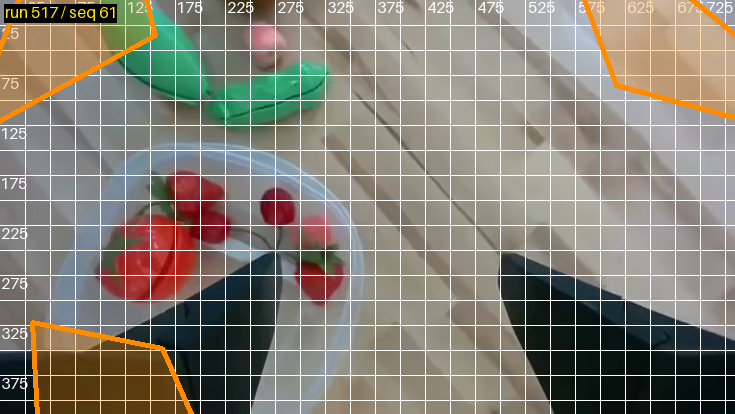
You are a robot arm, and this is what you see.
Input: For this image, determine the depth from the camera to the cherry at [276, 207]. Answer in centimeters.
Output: Looks like 25.4 centimetres.
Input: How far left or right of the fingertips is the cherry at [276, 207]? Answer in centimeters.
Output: About 7.2 centimetres left, I think.
